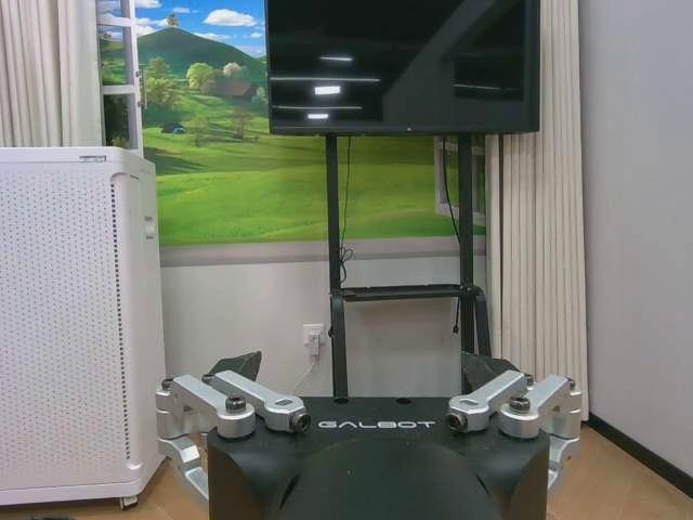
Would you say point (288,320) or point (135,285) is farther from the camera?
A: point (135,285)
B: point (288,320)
B: point (288,320)
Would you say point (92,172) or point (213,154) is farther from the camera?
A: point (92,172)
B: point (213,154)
B: point (213,154)
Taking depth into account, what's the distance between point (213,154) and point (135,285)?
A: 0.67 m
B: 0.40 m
A: 0.67 m
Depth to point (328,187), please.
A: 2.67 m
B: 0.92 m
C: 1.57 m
C: 1.57 m
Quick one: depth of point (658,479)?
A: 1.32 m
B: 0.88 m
A: 1.32 m
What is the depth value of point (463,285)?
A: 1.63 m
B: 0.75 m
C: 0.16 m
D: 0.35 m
A: 1.63 m
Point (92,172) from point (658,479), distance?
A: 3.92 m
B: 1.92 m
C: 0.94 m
B: 1.92 m
